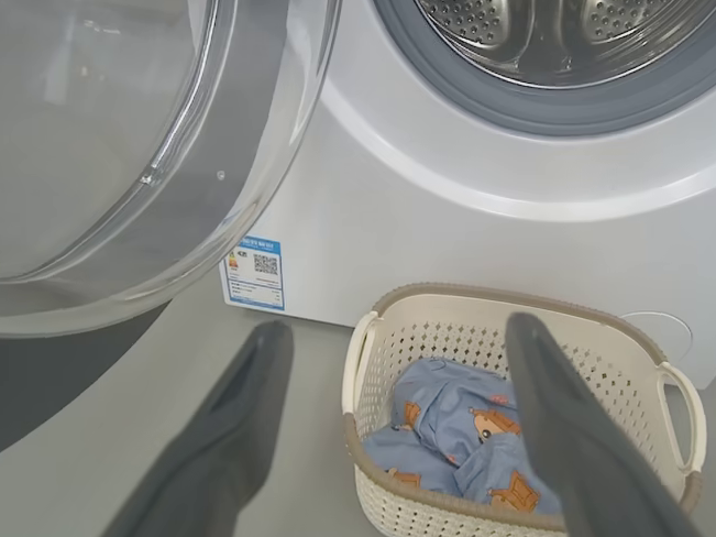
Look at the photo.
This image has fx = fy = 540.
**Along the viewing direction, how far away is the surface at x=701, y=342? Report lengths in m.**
0.529

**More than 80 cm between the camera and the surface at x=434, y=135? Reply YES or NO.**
NO

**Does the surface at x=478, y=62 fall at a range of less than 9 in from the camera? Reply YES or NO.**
NO

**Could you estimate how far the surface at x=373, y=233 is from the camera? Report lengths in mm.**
516

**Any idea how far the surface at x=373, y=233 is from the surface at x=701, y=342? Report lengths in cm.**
35.6

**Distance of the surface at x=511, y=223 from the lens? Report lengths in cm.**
47.8

